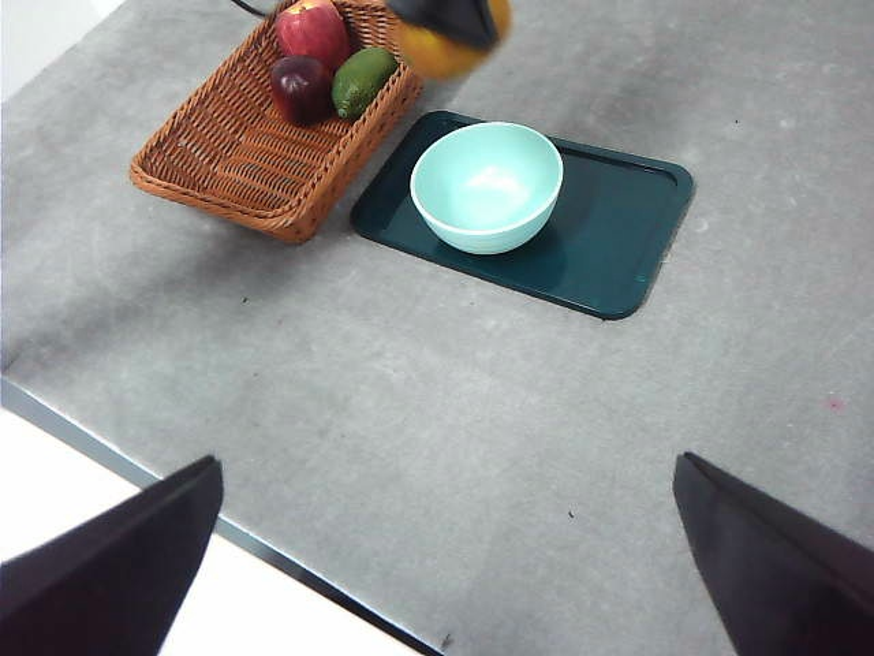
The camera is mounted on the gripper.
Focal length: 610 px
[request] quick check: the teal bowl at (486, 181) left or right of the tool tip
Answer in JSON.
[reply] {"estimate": "right"}
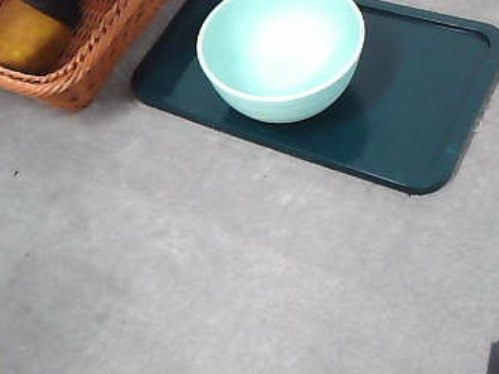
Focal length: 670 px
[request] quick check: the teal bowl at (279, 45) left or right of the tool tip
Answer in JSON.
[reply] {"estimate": "right"}
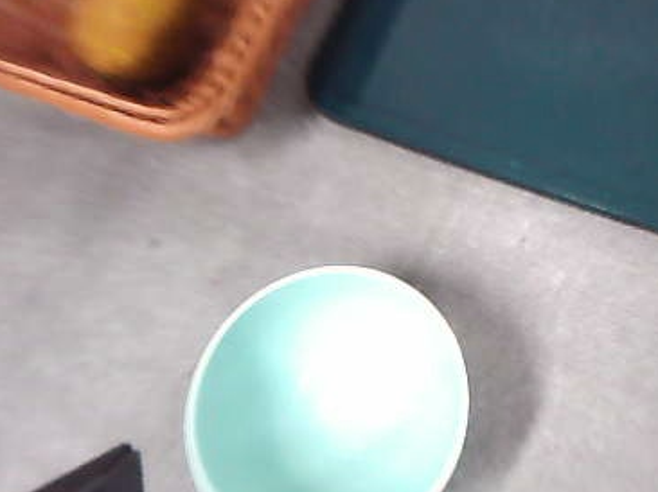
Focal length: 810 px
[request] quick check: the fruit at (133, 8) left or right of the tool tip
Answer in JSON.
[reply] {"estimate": "left"}
